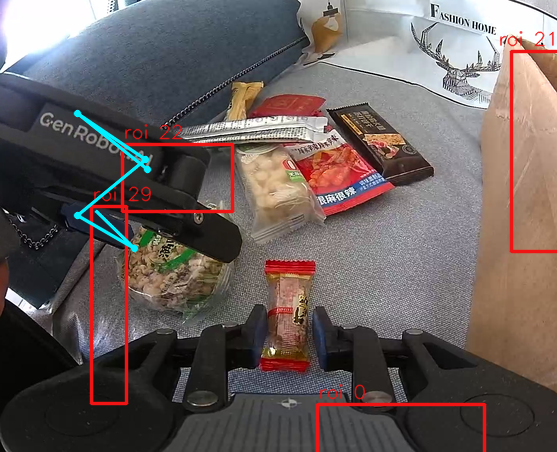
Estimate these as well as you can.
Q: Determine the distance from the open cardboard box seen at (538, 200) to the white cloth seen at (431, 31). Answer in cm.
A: 47.0
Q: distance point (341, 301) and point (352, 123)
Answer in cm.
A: 17.6
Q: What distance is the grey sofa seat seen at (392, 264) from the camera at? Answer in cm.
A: 18.7
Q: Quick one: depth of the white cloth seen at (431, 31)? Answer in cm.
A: 38.7
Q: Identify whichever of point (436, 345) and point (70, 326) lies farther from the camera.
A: point (70, 326)
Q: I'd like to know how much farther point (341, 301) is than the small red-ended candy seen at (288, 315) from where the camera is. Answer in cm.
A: 3.0
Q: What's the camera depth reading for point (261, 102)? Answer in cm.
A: 34.5
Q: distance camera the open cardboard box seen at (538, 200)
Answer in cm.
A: 9.7
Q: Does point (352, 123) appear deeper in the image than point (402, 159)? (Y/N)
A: Y
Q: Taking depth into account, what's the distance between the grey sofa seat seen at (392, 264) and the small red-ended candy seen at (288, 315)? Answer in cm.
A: 8.6
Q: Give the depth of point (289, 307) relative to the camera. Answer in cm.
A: 14.7
